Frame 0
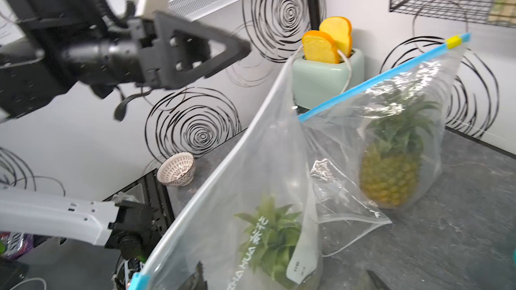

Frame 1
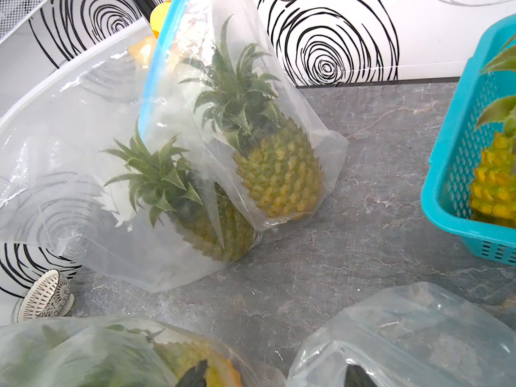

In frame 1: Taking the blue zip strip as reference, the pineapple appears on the right side in the photo.
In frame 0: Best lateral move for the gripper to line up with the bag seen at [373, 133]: right.
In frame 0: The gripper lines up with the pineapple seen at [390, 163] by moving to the right.
